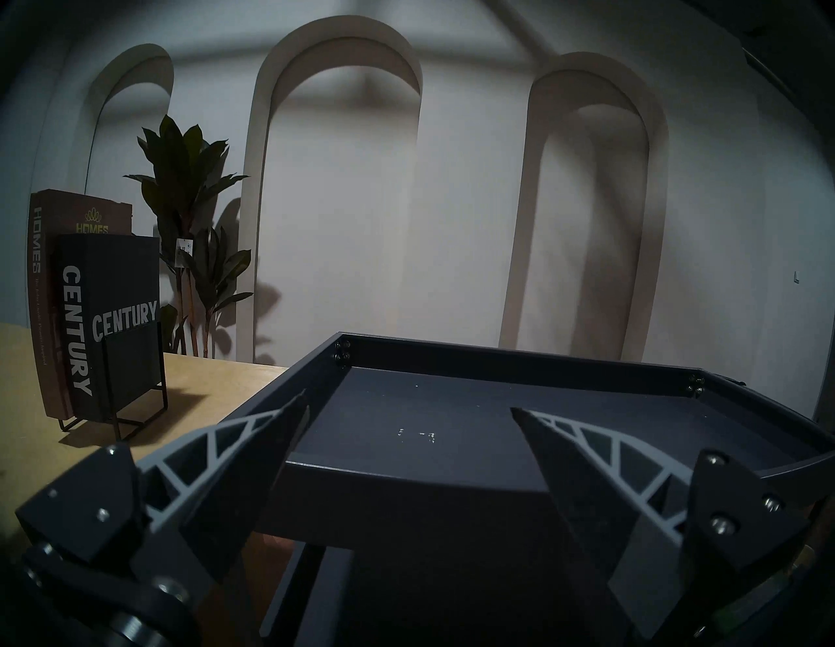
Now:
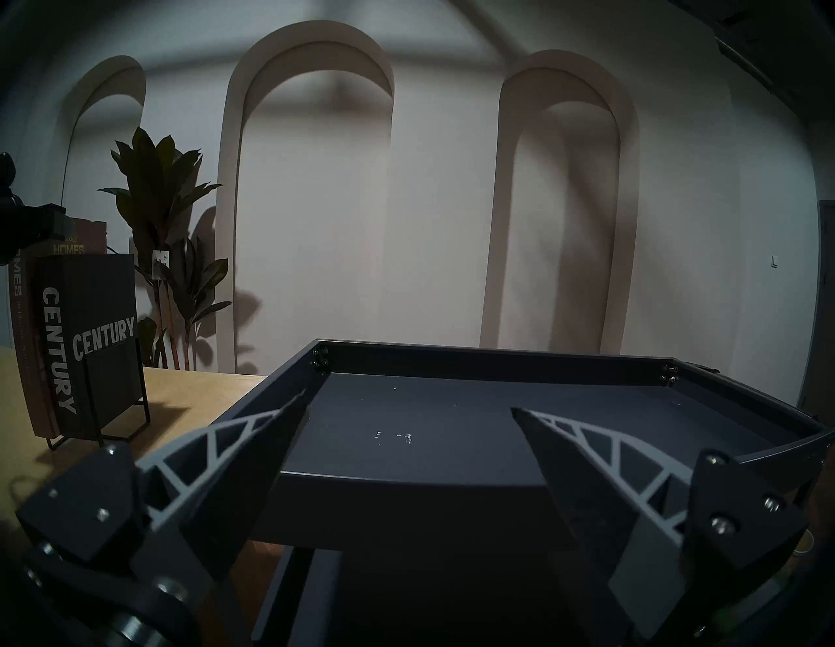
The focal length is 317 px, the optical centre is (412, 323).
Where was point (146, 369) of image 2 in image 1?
[166, 355]
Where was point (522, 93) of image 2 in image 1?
[551, 94]
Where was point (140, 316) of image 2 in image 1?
[162, 302]
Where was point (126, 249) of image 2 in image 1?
[150, 234]
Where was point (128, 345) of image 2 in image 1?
[149, 329]
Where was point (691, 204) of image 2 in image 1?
[718, 214]
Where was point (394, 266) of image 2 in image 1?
[415, 264]
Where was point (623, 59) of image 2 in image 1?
[653, 64]
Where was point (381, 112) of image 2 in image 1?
[408, 110]
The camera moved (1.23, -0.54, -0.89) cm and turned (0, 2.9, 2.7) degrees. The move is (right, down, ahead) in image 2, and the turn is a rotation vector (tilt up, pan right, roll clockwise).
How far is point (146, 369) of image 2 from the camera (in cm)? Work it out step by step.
In image 1: (166, 355)
Lens distortion: too large to triangulate
Depth ≈ 63.7 cm
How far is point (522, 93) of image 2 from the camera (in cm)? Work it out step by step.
In image 1: (551, 94)
Lens distortion: too large to triangulate
Depth ≈ 156.0 cm
